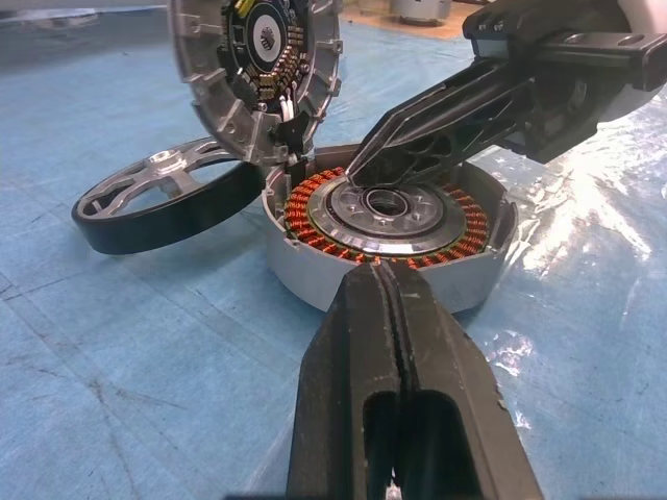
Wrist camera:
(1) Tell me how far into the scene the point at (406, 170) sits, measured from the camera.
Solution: Roughly 0.161 m from the viewpoint.
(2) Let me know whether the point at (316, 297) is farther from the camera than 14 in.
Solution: No.
